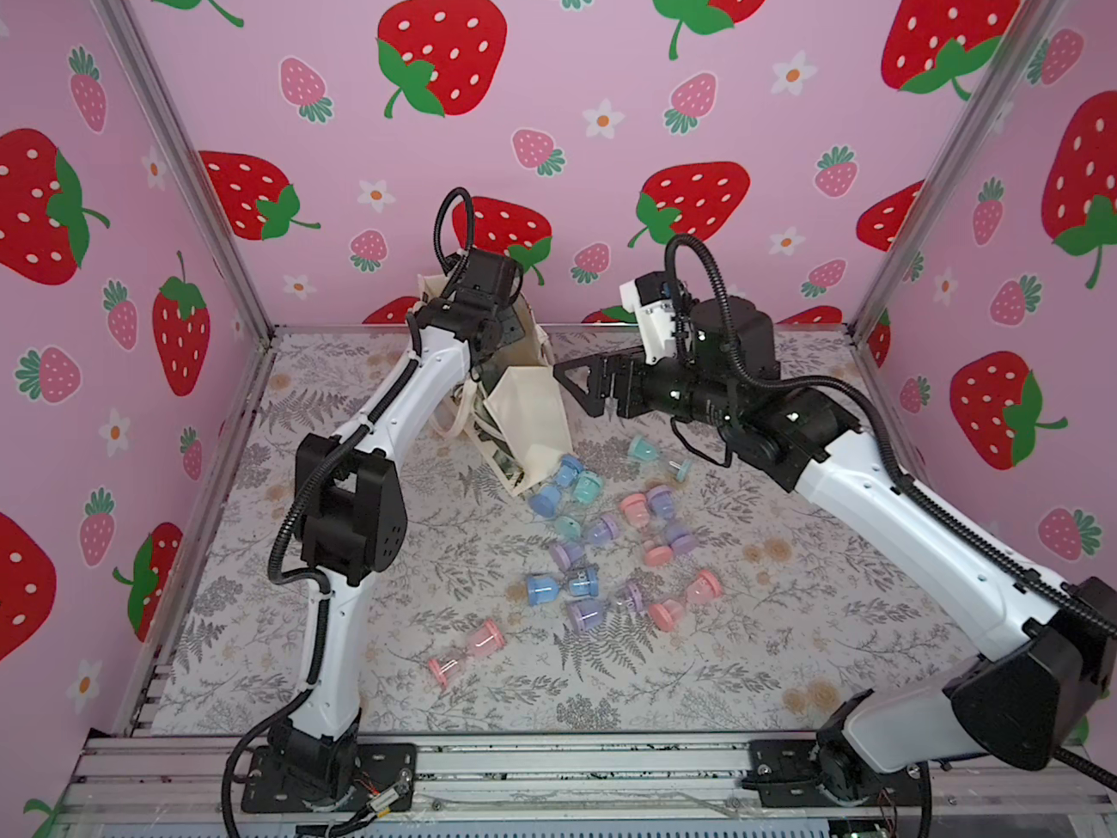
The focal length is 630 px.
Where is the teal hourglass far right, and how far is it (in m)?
(681, 473), 0.996 m
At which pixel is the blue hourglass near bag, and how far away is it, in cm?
(569, 468), 101.0 cm
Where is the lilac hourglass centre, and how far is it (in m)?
(585, 614), 0.847 m
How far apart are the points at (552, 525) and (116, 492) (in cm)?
59.8
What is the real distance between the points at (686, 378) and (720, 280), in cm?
12.7
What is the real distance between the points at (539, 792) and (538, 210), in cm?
85.0
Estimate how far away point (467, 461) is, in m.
1.041
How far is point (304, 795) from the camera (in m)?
0.688
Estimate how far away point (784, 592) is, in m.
0.904
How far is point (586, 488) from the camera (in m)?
0.977
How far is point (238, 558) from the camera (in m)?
0.940
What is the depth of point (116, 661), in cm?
81.0
